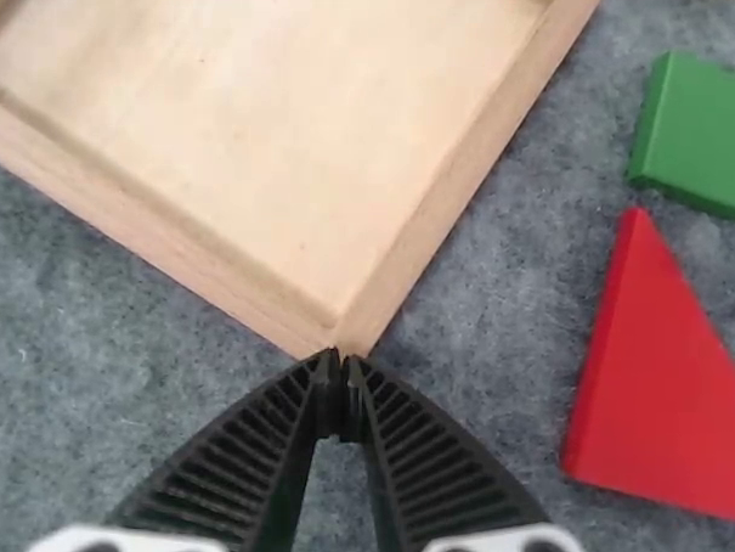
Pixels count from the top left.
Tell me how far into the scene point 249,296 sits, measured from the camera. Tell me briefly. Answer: Along the camera's viewing axis, point 249,296 is 12.1 centimeters out.
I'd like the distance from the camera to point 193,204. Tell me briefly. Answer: Measured from the camera, point 193,204 is 13.2 centimeters away.
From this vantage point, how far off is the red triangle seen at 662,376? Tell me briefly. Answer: The red triangle seen at 662,376 sits 13.3 centimeters from the camera.
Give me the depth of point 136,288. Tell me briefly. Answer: In camera coordinates, point 136,288 has a depth of 13.1 centimeters.
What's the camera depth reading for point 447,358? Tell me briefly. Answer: Measured from the camera, point 447,358 is 13.6 centimeters away.
